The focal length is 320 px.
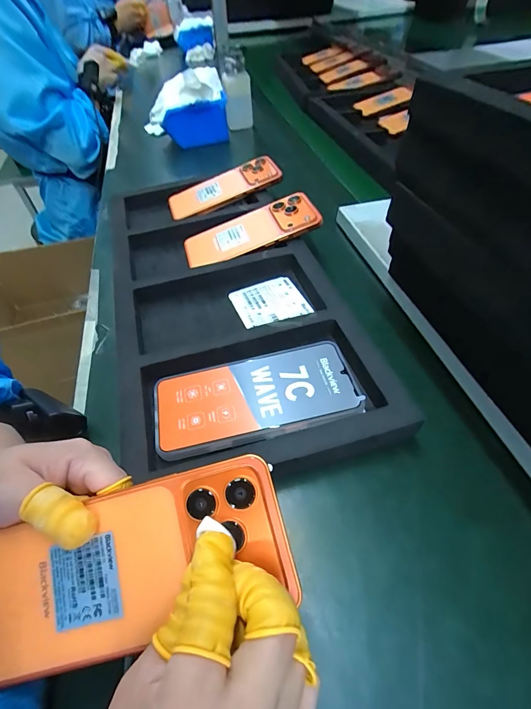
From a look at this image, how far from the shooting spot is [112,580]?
143mm

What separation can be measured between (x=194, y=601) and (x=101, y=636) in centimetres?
7.6

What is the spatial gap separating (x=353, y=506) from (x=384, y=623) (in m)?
0.070

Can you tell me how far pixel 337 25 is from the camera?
1.437 m

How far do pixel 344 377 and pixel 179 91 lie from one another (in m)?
0.643

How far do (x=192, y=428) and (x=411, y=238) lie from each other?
0.767 feet

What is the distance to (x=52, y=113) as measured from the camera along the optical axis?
75.6cm

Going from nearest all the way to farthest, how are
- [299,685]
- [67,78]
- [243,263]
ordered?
[299,685] < [243,263] < [67,78]

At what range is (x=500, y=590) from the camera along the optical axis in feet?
0.595

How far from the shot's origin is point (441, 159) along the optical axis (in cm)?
23.6

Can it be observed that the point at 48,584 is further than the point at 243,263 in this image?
No

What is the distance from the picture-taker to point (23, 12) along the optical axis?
0.706 m

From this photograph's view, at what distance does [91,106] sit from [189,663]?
42.08 inches

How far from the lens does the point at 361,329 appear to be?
0.304 meters

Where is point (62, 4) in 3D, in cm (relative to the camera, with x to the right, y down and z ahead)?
(-69.7, -115.7, 126.8)

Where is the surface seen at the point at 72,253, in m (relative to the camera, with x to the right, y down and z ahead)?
(-0.570, -0.279, 0.981)

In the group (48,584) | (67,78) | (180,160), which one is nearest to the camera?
(48,584)

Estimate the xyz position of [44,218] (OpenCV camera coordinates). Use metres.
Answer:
(-0.662, -0.384, 1.010)

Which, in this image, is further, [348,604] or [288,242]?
[288,242]

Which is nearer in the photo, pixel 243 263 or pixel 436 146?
pixel 436 146

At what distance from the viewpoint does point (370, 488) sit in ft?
0.752

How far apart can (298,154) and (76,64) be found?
62.1 cm

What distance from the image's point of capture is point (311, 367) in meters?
0.281
